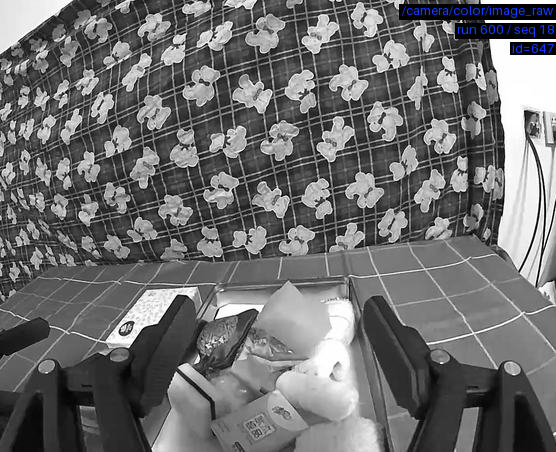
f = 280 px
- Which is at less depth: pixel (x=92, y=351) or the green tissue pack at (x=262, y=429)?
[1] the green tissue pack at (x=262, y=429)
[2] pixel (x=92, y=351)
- 1
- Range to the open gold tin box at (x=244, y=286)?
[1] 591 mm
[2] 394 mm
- 2
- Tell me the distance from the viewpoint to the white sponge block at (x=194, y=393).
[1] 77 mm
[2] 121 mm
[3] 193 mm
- 3
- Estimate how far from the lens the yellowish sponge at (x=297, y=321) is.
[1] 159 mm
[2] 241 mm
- 2
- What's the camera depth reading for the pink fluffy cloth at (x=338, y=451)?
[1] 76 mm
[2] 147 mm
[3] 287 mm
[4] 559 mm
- 2
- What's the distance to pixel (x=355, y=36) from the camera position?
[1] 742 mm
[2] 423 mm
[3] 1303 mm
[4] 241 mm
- 2
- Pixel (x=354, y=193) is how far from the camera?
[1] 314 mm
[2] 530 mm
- 2
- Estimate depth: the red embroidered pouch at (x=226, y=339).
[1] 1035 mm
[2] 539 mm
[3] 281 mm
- 3
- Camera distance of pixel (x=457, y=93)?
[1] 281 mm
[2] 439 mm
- 2
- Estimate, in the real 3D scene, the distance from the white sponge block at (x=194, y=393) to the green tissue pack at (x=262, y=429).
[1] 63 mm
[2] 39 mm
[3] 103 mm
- 1
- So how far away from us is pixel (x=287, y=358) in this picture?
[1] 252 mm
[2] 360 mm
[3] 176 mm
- 1
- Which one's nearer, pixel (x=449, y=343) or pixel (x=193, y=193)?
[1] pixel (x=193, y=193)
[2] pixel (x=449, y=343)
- 2
